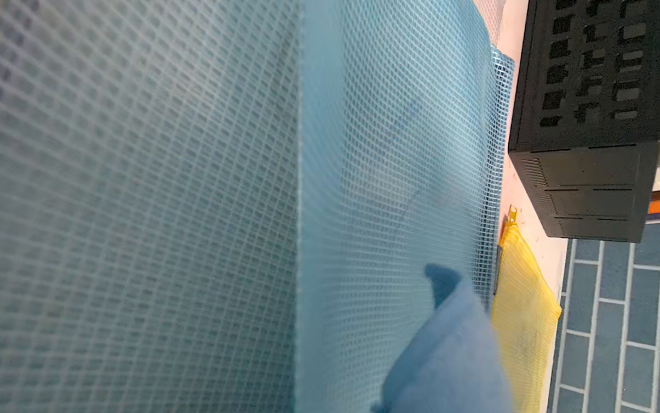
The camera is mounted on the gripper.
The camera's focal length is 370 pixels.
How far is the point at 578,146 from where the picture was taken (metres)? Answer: 0.287
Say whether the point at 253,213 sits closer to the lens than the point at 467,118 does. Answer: Yes.
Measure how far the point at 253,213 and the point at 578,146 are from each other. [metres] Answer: 0.281
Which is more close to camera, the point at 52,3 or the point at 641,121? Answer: point at 52,3
